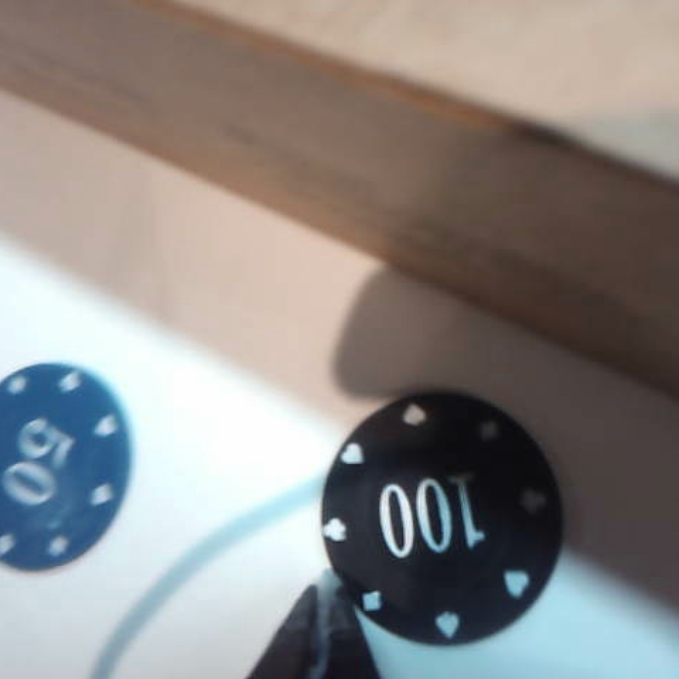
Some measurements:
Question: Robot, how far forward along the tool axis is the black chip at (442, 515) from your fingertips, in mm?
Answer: It's 11 millimeters.

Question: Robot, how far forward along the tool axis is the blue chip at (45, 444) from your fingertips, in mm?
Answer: It's 32 millimeters.

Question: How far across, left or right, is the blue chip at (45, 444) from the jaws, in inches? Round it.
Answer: It's 2 inches to the left.

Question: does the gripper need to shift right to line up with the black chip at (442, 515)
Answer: yes

